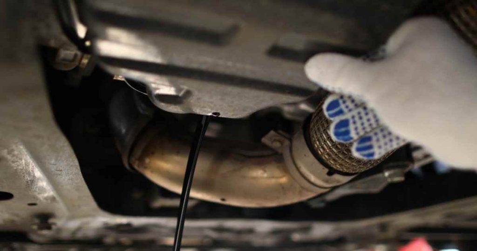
Looking at point <301, 54> and the screw at <396, 171>, the camera sits closer to point <301, 54>.
The distance from the camera to point <55, 27> is 37.2 centimetres.
From the lens, point <82, 1> is about 36.1 centimetres away.
Point <55, 27> lies at a distance from the screw at <396, 171> of about 31.1 centimetres.
